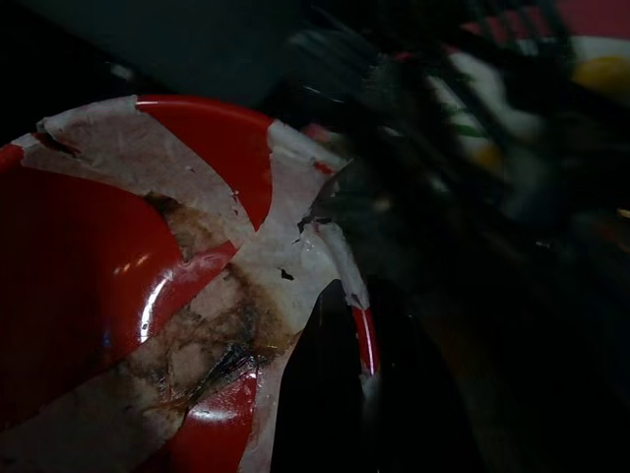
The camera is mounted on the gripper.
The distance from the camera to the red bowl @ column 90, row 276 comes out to 12.8 centimetres.
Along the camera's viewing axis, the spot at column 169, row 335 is 13.7 centimetres out.
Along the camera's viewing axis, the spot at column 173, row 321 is 13.7 centimetres out.
